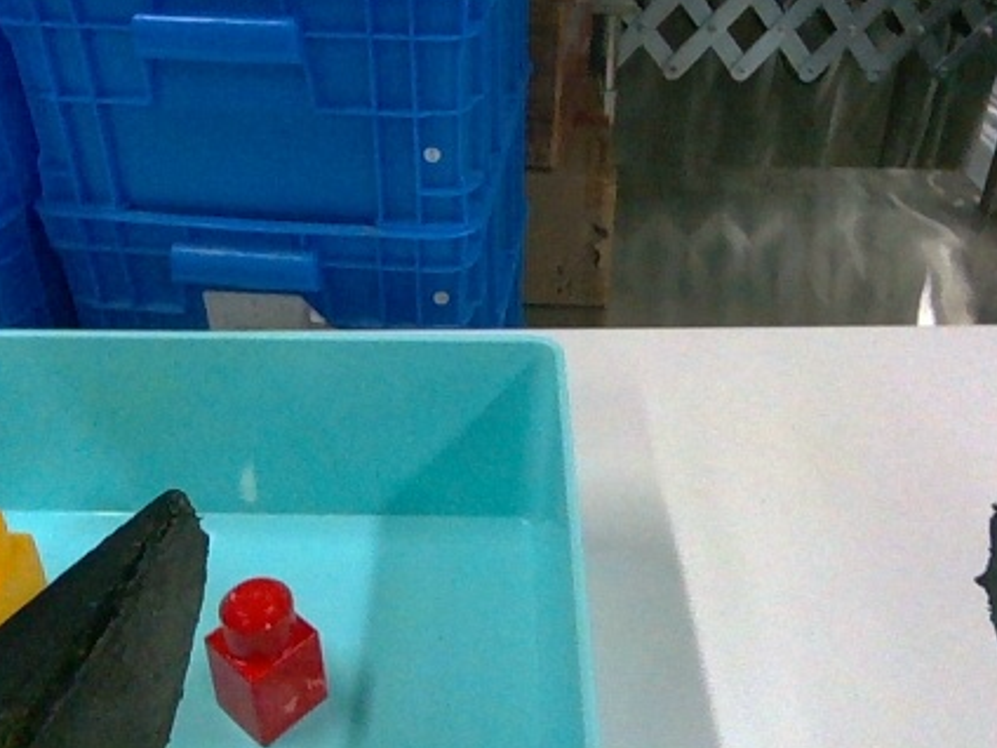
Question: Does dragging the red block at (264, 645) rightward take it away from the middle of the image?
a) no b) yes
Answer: a

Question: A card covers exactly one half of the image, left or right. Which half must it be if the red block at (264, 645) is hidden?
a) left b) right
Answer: a

